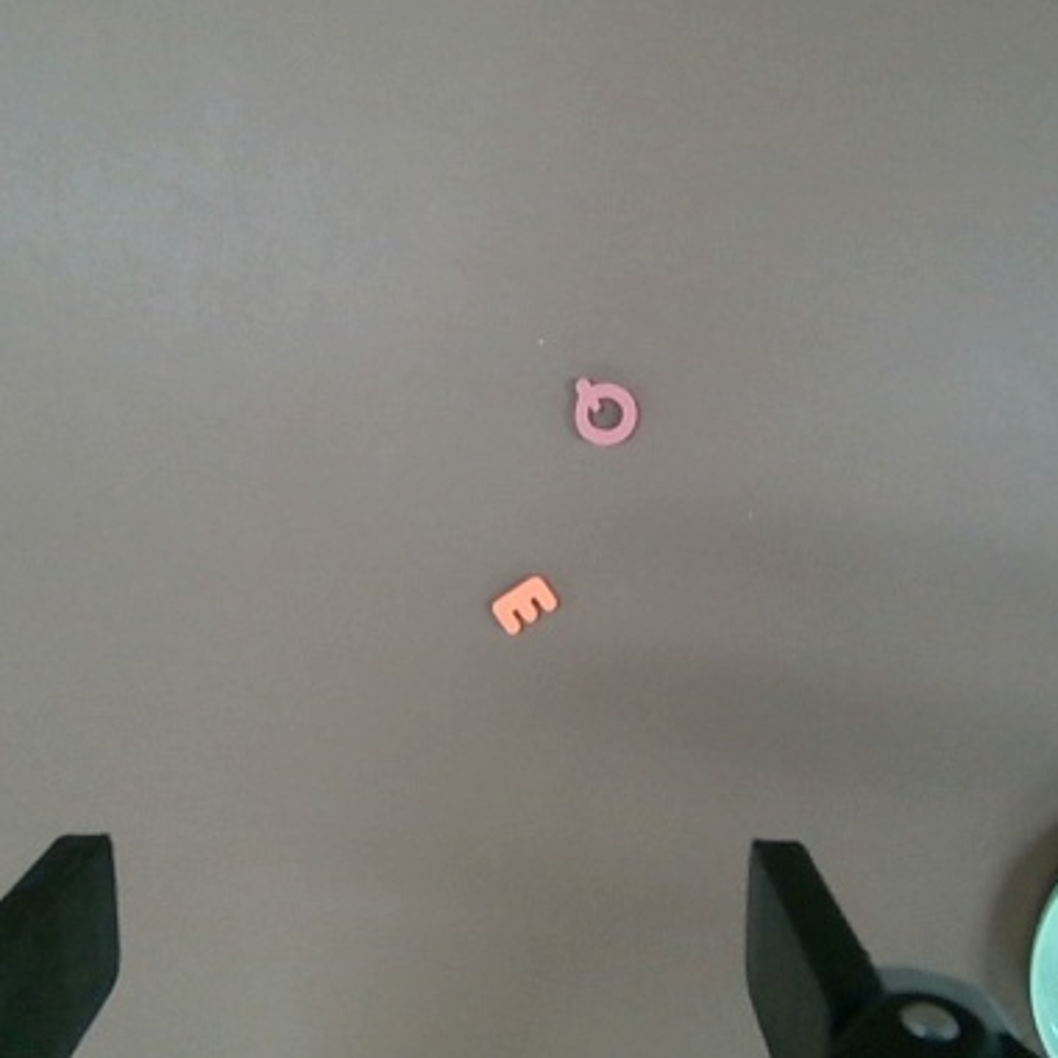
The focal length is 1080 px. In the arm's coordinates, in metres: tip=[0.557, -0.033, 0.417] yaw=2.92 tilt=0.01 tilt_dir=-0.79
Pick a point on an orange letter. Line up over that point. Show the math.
Orange letter: pixel (530, 599)
Spot straight below the gripper: (488, 543)
Offset right in the image ≈ 0.022 m
Offset up in the image ≈ -0.031 m
Image right, in the arm's axes = (cos(yaw), sin(yaw)) = (cos(2.92), sin(2.92)) = (-0.976, 0.220)
Image up, in the arm's axes = (-sin(yaw), cos(yaw)) = (-0.220, -0.976)
Move = offset right × image right + offset up × image up = 0.022 × (-0.976, 0.220) + (-0.031) × (-0.220, -0.976) = (-0.015, 0.035) m
Target = tip + move = (0.557, -0.033) + (-0.015, 0.035) = (0.542, 0.002) m
Length of the move = √((-0.015)² + 0.035²) = 0.038 m
Lined up before moving (within 0.02 m)? 0.038 ≥ 0.02, so no
